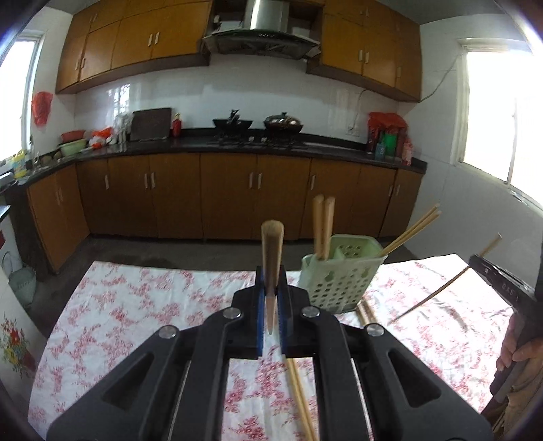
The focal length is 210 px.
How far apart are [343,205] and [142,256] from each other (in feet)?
5.291

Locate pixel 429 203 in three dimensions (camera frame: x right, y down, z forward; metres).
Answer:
(1.457, -0.163, 1.498)

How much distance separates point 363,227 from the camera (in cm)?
171.2

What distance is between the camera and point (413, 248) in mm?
1706

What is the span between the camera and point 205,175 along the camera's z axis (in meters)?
1.337

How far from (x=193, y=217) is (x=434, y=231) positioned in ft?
6.672

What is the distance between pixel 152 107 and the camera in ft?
4.958

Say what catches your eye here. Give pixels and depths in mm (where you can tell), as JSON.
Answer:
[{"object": "wooden chopstick", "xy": [272, 251]}, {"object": "green perforated utensil holder", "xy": [339, 282], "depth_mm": 319}, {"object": "floral tablecloth", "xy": [136, 305], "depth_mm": 316}]

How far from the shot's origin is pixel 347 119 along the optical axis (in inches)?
71.22

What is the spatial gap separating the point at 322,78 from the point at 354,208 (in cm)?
127.0

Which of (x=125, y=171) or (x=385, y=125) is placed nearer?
(x=125, y=171)

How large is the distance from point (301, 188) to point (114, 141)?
5.906 feet

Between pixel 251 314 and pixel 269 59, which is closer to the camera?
pixel 251 314

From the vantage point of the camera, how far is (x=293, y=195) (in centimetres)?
149.4

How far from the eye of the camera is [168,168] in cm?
127.2

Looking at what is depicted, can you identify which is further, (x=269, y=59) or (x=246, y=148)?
(x=269, y=59)

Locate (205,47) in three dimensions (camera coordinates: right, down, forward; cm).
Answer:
(-50.5, -136.4, 114.7)

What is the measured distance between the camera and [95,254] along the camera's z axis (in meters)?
1.231
